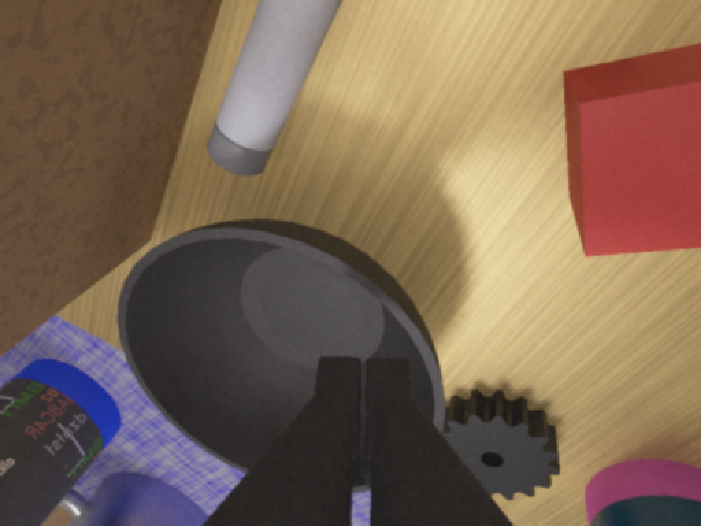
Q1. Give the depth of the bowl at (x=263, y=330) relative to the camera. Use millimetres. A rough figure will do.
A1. 193 millimetres

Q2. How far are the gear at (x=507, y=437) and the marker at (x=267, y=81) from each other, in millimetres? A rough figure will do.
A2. 145 millimetres

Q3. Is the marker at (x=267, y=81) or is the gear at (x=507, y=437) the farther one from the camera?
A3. the gear

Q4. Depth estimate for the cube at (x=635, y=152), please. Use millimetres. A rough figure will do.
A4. 95 millimetres

